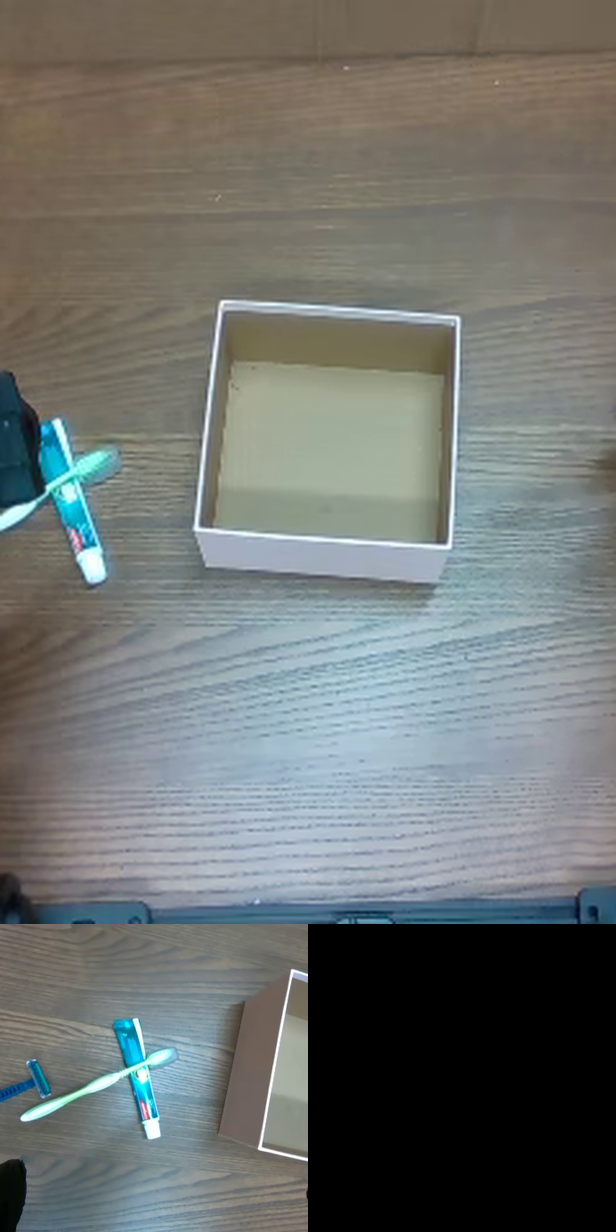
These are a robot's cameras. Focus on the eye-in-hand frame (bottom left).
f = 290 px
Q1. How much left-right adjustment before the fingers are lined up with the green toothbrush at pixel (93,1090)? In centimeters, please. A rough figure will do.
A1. Just about 9 centimeters left.

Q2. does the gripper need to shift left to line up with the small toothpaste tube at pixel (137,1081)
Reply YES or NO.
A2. YES

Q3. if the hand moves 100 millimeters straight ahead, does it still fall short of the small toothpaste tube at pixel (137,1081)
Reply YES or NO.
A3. YES

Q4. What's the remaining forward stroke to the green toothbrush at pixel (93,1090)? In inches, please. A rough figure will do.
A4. About 9 inches.

